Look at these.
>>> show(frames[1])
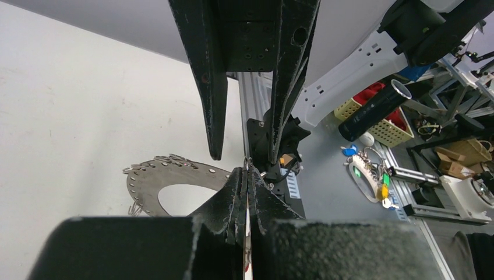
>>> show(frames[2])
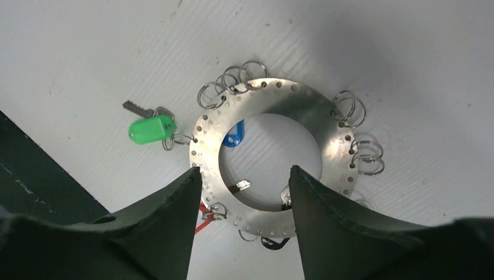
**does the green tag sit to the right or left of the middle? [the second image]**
left

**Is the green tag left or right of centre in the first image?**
right

